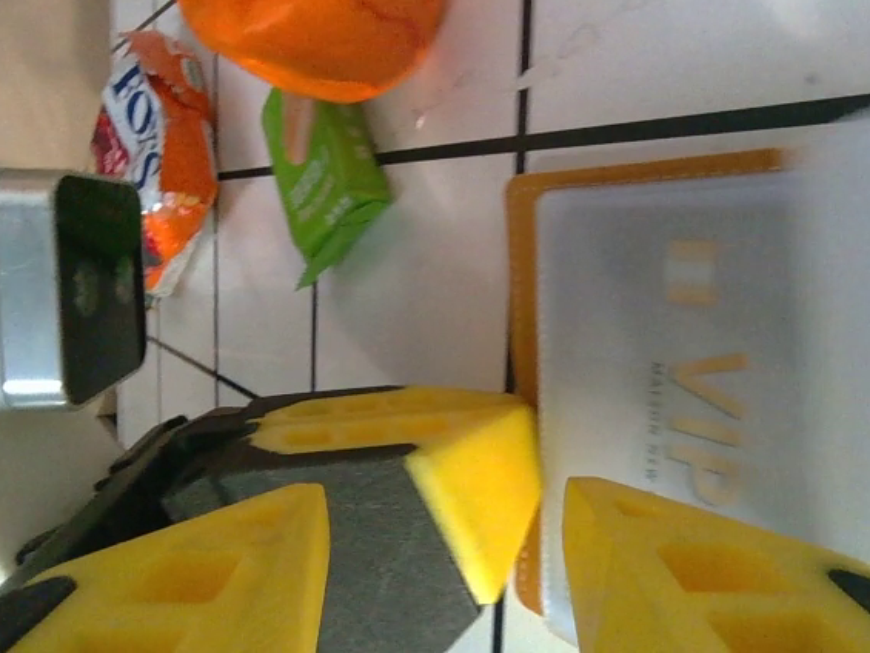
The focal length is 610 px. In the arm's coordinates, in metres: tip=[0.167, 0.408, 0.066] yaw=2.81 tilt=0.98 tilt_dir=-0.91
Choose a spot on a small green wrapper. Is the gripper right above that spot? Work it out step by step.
Small green wrapper: at (331, 182)
Spot straight below the gripper: (605, 464)
Gap right in the picture ≈ -0.091 m
Gap up in the picture ≈ 0.069 m
Picture right, in the arm's axes = (cos(yaw), sin(yaw)) = (cos(2.81), sin(2.81)) = (-0.946, 0.326)
Picture up, in the arm's axes = (-sin(yaw), cos(yaw)) = (-0.326, -0.946)
Move = gap right * picture right + gap up * picture up = -0.091 * (-0.946, 0.326) + 0.069 * (-0.326, -0.946) = (0.064, -0.095) m
New position = tip + move = (0.167, 0.408) + (0.064, -0.095) = (0.231, 0.313) m
Distance to move = sqrt(0.064^2 + (-0.095)^2) = 0.115 m
Lined up (within 0.02 m)? 0.115 >= 0.02, so no
